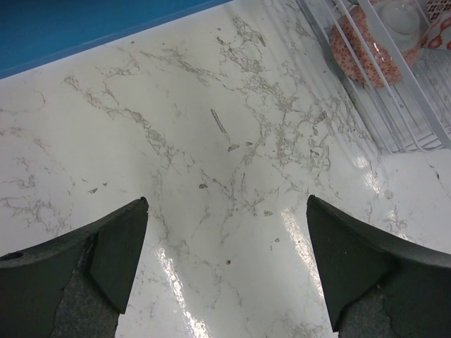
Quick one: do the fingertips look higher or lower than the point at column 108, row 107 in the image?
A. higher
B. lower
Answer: B
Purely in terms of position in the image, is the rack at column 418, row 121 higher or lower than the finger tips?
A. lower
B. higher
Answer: B
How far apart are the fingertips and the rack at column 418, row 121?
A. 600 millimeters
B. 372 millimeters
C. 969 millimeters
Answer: B
